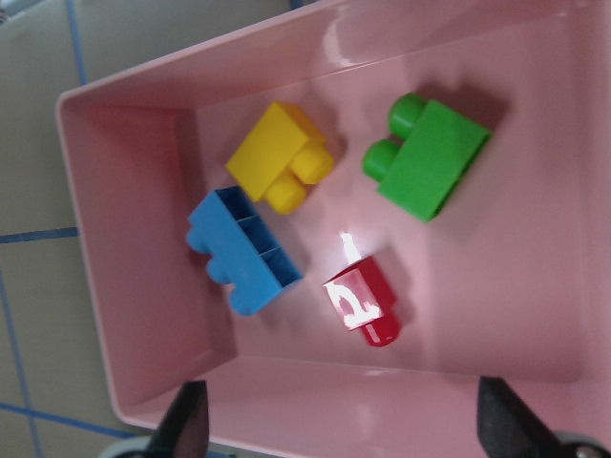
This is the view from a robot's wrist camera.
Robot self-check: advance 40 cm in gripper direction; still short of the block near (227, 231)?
no
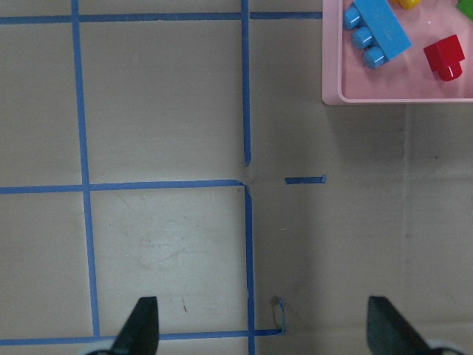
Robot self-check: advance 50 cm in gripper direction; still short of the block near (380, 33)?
no
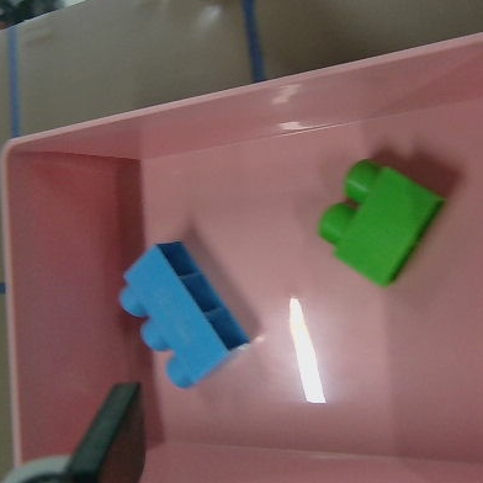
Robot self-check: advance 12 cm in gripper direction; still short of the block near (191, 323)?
yes
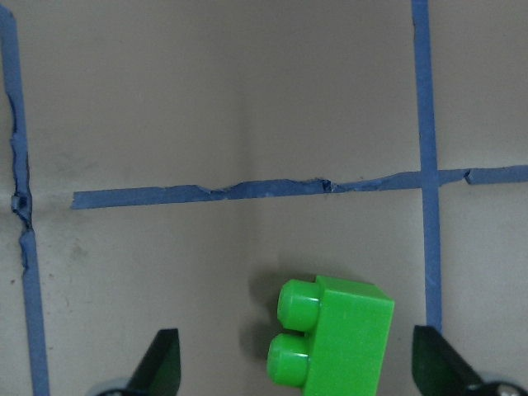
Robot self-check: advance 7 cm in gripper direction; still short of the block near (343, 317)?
no
